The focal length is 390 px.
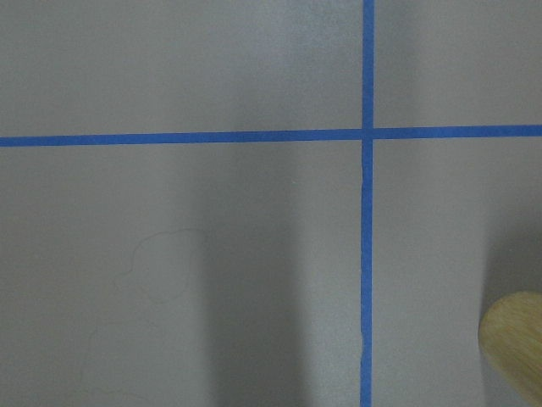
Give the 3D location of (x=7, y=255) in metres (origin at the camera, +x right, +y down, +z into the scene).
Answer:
(-0.276, 0.056, 0.406)

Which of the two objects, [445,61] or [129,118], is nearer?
[445,61]

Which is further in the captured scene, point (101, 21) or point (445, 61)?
point (101, 21)

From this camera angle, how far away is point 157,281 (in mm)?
384

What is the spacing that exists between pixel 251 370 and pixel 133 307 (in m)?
0.131

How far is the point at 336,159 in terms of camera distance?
14.15 inches

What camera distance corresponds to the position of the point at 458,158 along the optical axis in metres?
0.345

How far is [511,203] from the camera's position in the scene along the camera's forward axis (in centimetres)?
33.9

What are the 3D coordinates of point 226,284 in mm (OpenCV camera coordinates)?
(-44, 79, 374)

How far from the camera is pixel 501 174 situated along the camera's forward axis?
340mm

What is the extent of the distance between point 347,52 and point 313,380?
303mm

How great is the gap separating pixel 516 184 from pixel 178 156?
1.005ft

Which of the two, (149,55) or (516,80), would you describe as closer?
(516,80)

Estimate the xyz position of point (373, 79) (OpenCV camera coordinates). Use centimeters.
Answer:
(9.1, -11.1, 35.4)

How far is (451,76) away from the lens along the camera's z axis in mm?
345

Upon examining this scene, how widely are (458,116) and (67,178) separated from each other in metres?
0.378

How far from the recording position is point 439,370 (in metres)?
0.348

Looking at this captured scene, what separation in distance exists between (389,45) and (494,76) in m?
0.094

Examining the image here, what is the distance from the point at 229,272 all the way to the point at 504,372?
9.42 inches

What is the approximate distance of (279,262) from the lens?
0.367 metres

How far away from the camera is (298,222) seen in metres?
0.365
